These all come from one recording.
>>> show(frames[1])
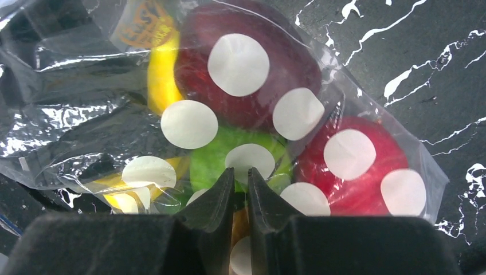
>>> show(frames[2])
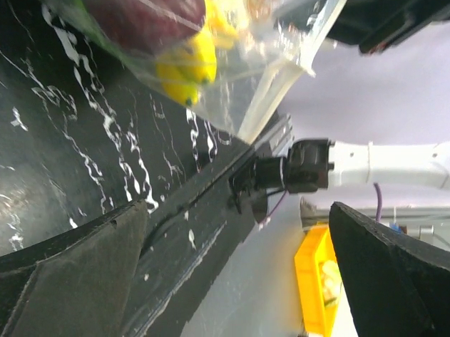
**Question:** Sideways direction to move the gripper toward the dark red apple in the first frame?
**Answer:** right

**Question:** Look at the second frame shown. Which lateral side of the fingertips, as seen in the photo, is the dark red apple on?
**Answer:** left

